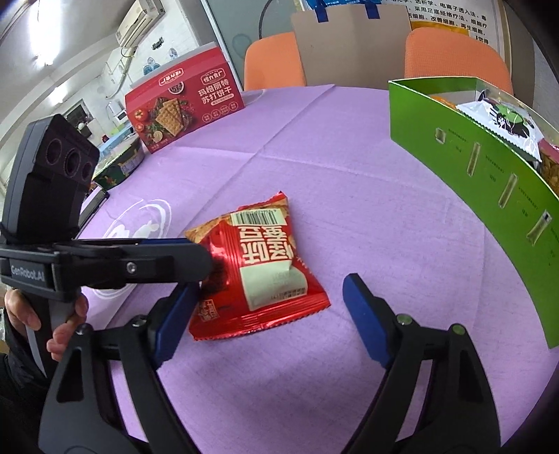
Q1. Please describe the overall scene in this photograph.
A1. A table with a pale lavender surface holds a shiny red packet near a black gripper, with a red box farther back on the left. A green box containing several packaged items stands on the right. Orange chairs are visible behind the table, and part of a person's hand appears at the left edge.

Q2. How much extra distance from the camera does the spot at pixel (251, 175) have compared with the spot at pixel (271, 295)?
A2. 11.3 centimetres

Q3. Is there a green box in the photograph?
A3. Yes, there is a green box on the right side of the table.

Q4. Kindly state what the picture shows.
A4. The picture shows a black gripper device close to a crumpled, glossy packet on a table, with boxes and chairs in the surroundings.

